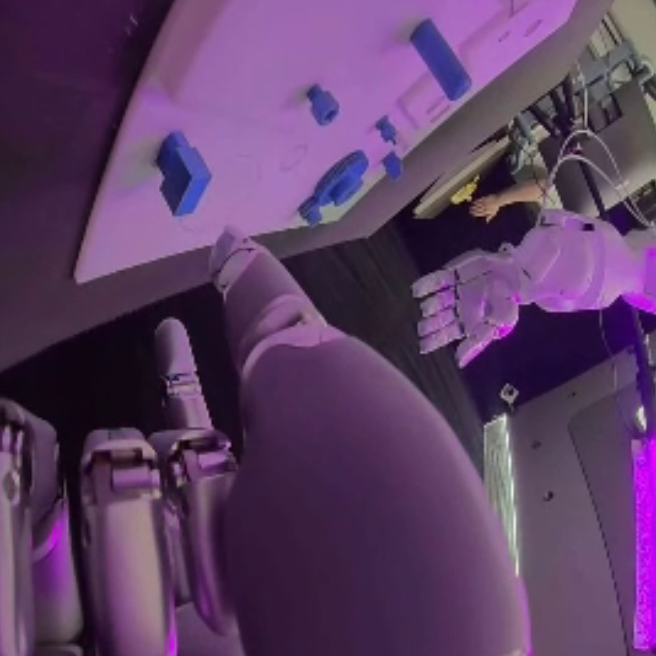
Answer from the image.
| the point at [495, 158] vs the point at [187, 264] nearer | The point at [187, 264]. |
| Euclidean distance the point at [187, 264] to the point at [99, 214] | 14.0 centimeters. |
| farther from lens, the point at [492, 369] or the point at [99, 214] | The point at [492, 369]. |
| viewer distance to the point at [23, 146] | 8.0 centimeters. |
| closer to camera (the point at [158, 131] vs the point at [111, 271]) | The point at [158, 131]. |
